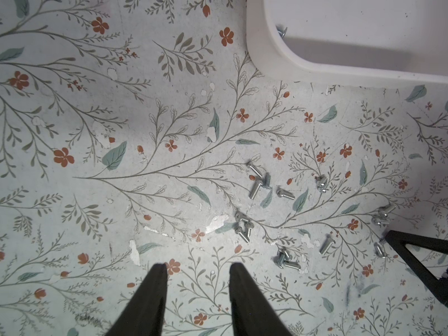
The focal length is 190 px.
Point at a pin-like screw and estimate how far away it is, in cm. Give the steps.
Location: (258, 183)
Edge pixels: (249, 197), (260, 180)
Size in the image = sqrt((260 - 249)**2 + (197 - 180)**2) = 20 px
Physical size ~ 2.3 cm
Depth = focal length * physical size / size in the image = 190 * 2.3 / 20 = 21.8 cm
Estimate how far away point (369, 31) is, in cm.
21.5
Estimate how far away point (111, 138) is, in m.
0.195
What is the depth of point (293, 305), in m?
0.250
